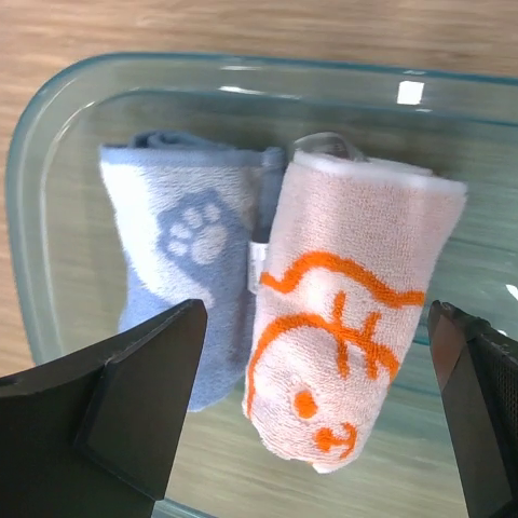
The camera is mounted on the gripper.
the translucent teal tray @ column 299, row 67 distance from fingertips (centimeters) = 13
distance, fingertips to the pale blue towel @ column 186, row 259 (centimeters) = 8
